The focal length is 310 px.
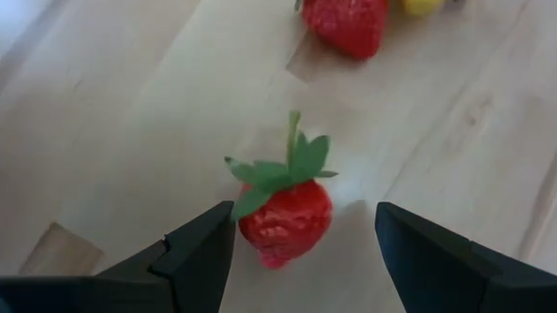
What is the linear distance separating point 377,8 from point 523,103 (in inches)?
3.03

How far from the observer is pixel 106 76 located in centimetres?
12.0

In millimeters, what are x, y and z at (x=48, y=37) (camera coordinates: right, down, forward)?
(-91, -47, 120)

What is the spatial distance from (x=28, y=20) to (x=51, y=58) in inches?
0.71

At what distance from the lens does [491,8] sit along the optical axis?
131 millimetres

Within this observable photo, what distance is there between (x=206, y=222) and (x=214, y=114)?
0.050 meters

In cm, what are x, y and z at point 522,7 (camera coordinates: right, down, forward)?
(10.5, -6.5, 13.2)

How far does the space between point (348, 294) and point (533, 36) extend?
134 mm

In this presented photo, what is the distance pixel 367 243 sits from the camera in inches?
4.63

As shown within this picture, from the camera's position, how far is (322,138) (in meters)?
0.107

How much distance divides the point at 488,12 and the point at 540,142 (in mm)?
59

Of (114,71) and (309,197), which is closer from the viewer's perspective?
(309,197)

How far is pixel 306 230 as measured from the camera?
0.310 ft

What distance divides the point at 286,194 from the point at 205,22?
79 mm

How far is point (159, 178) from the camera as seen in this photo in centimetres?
11.6

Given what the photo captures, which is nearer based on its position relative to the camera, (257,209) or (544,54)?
(257,209)

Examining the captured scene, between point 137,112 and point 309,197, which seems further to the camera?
point 137,112

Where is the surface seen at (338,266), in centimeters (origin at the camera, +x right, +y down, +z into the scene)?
(2.3, 4.2, 11.6)

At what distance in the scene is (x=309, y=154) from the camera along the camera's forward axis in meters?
0.100

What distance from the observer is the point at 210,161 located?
0.118 meters

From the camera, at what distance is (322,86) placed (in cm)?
12.3
